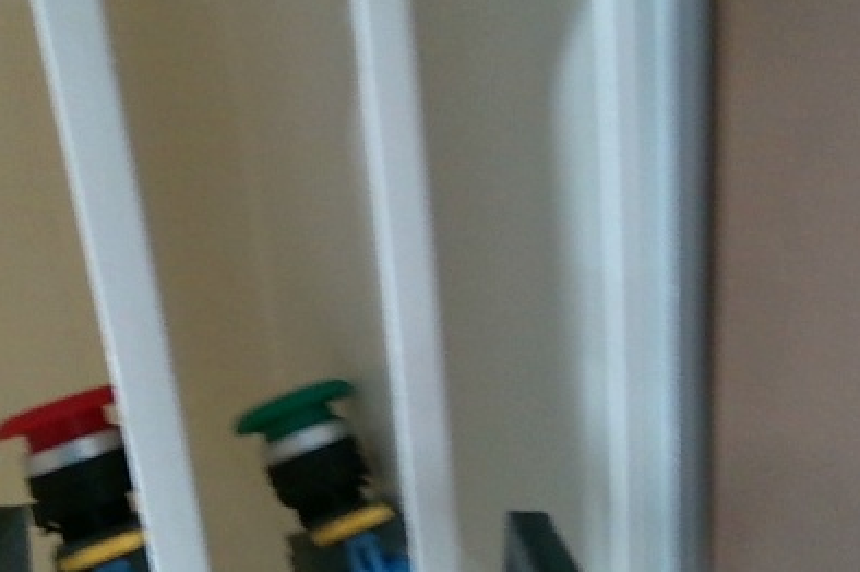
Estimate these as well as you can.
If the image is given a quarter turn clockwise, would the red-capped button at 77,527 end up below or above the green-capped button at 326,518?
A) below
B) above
B
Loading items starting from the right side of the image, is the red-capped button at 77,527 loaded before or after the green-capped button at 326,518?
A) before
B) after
B
